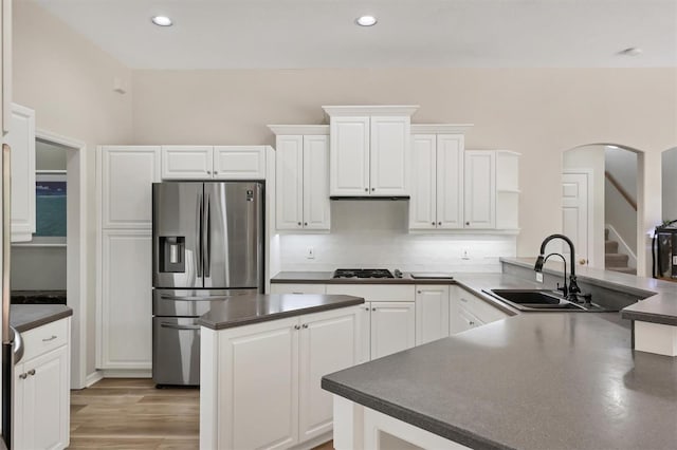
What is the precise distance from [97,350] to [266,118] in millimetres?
2682

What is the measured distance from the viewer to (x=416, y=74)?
4309 millimetres

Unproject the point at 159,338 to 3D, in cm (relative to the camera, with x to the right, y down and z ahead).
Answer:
(-151, 96, 349)

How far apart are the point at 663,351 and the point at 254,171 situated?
3080mm

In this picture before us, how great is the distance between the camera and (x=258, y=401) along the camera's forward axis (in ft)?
7.01

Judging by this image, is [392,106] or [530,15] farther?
[392,106]

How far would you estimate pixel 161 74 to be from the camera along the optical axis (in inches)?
170

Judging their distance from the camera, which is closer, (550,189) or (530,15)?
(530,15)

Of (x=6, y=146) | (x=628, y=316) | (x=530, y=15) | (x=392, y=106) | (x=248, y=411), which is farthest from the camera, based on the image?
(x=392, y=106)

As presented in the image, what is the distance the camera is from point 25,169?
2.18m

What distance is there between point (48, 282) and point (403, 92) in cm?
401

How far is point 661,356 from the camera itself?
1402mm

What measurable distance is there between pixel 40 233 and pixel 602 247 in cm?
646

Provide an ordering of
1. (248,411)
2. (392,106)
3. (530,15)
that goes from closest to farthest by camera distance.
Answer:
1. (248,411)
2. (530,15)
3. (392,106)

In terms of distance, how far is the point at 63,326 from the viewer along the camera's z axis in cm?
232

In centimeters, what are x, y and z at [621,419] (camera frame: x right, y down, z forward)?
(63, 43, 92)

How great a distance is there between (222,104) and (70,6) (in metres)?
1.53

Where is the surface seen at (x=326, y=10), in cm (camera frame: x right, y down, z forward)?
(-9, -161, 310)

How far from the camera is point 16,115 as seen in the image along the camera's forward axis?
7.02ft

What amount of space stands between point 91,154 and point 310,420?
2.92 metres

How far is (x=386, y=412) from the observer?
3.30 feet

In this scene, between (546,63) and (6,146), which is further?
(546,63)

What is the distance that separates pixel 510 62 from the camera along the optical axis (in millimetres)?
4133
